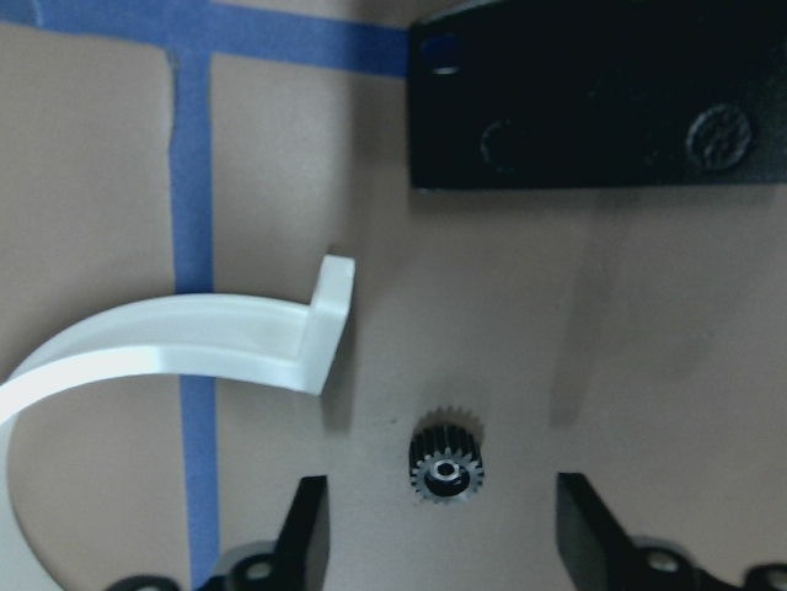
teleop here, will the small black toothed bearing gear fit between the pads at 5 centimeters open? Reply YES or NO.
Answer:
YES
